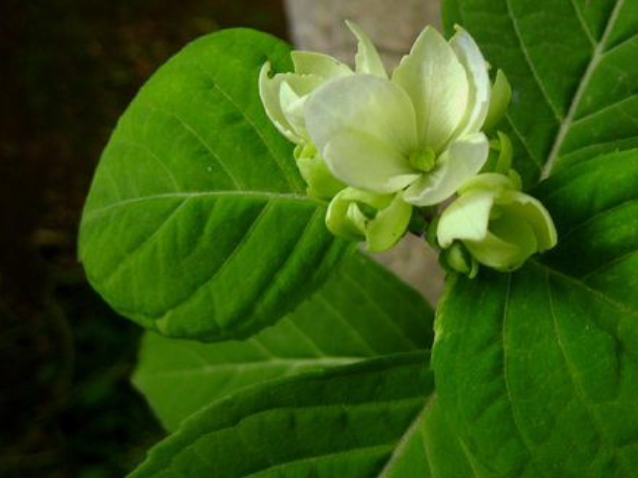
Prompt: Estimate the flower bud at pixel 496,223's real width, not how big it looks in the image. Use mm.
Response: about 24 millimetres

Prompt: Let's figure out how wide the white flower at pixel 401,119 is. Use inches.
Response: about 1.7 inches

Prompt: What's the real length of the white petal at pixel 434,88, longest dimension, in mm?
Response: about 26 millimetres

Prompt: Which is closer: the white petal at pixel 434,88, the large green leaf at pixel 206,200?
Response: the white petal

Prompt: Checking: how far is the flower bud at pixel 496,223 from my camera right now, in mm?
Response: about 249 millimetres

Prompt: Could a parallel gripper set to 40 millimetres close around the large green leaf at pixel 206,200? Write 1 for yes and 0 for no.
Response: 0

